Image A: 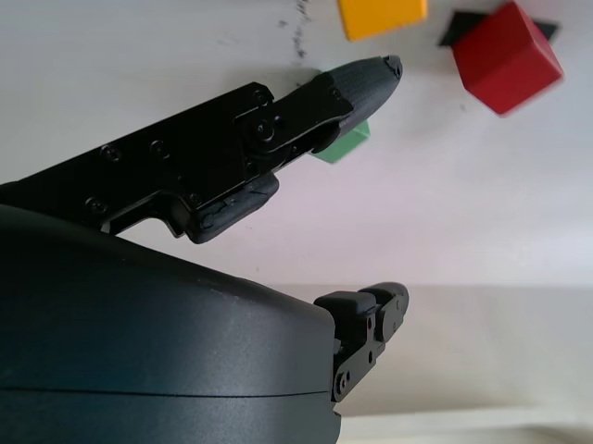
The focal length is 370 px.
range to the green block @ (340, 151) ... 11.9 inches
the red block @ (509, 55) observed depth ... 9.1 inches
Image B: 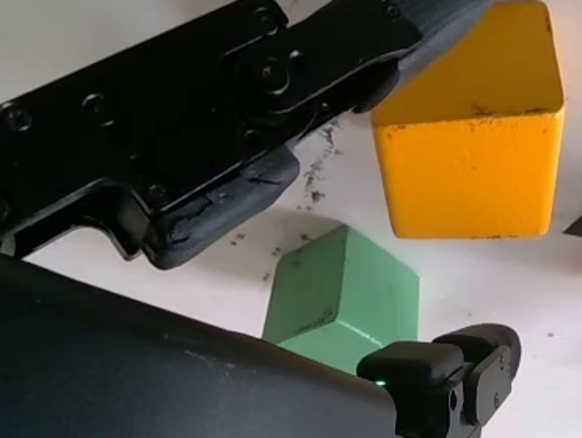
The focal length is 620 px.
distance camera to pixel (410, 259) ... 10.9 inches
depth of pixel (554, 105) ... 5.8 inches
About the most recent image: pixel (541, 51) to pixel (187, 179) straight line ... 4.4 inches
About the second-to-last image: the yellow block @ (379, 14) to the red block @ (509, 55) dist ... 3.8 inches
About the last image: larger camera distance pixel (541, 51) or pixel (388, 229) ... pixel (388, 229)
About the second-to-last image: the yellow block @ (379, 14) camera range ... 7.9 inches
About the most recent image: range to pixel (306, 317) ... 9.9 inches
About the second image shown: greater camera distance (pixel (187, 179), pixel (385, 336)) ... pixel (385, 336)
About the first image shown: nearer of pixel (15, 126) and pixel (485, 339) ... pixel (15, 126)
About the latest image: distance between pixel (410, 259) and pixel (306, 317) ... 2.3 inches
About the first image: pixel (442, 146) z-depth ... 15.1 inches
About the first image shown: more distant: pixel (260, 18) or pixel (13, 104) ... pixel (13, 104)
